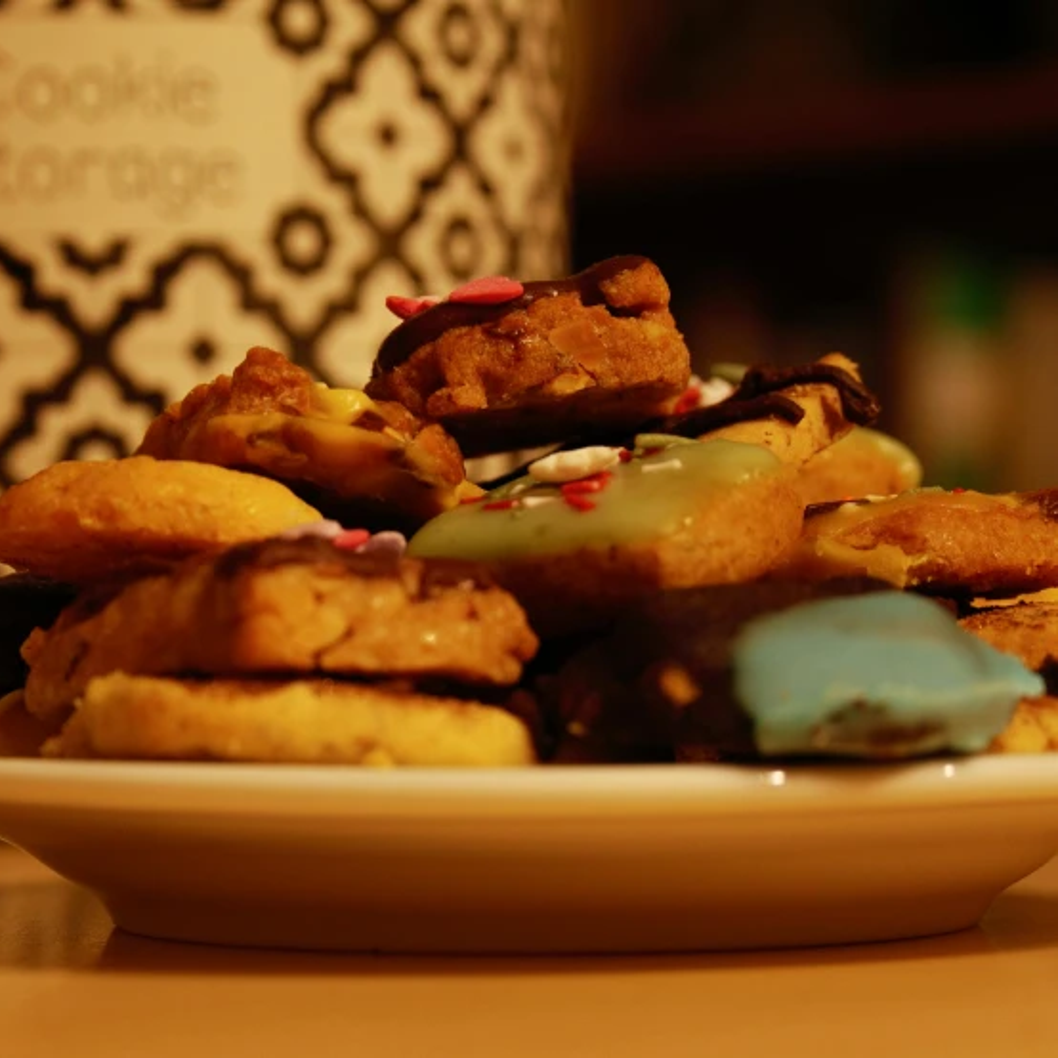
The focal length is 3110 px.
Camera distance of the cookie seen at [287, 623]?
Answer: Approximately 37.1 cm.
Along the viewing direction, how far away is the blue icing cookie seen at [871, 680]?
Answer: Approximately 35.8 cm.
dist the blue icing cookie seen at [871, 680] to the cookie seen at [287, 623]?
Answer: Approximately 6.9 cm.
